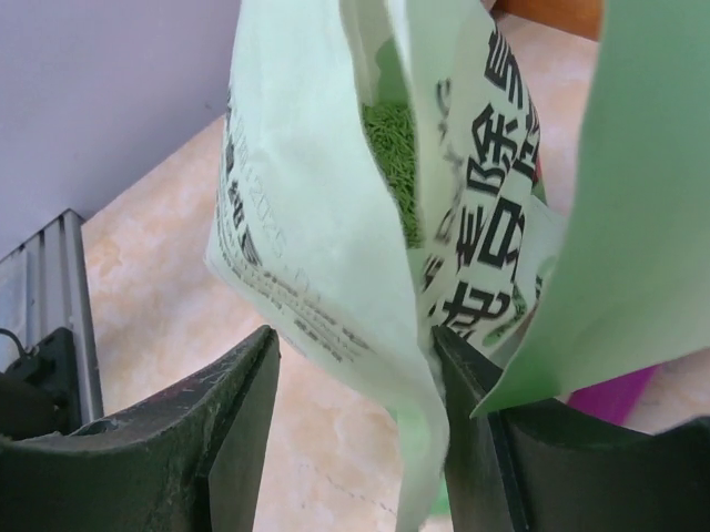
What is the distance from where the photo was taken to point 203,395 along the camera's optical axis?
91 millimetres

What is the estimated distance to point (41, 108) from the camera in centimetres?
52.8

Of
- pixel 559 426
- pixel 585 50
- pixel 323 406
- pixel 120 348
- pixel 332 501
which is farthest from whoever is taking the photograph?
pixel 120 348

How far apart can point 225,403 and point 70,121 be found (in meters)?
0.576

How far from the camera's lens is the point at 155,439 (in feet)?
0.218

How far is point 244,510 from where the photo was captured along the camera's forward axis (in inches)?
4.16

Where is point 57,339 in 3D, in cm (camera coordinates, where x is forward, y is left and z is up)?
(43.6, 26.8, -6.7)

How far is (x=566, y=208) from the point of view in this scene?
289mm

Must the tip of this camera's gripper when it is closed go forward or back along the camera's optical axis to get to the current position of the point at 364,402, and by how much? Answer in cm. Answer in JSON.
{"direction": "forward", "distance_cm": 13.1}

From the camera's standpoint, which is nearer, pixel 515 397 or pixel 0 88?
pixel 515 397

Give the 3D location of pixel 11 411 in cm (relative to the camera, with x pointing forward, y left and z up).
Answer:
(33.9, 24.1, -10.2)

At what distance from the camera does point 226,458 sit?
9.2 cm

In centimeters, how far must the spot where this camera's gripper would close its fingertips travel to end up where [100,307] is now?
38.9

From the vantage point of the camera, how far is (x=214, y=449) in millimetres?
85

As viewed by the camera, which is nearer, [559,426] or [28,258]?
[559,426]

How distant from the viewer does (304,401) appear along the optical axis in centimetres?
29.8

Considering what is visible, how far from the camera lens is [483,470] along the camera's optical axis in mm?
86

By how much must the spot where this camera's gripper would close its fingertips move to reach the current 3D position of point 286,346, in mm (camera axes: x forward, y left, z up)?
(178, 47, -33)

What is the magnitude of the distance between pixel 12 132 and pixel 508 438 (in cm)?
62.9

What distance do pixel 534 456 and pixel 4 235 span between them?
2.266 feet

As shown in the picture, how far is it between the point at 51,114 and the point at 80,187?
0.092 metres

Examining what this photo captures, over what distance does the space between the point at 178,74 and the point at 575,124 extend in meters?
0.452

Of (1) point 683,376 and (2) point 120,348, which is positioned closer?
(1) point 683,376

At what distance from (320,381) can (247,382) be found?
198mm

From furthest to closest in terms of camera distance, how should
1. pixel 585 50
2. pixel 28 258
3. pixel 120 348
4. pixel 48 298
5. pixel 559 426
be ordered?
pixel 28 258 → pixel 48 298 → pixel 120 348 → pixel 585 50 → pixel 559 426

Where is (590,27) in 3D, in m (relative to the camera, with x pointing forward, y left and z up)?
(0.355, -0.178, 0.180)

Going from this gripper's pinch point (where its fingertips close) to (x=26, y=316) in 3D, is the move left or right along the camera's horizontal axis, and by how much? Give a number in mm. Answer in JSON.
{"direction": "left", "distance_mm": 337}
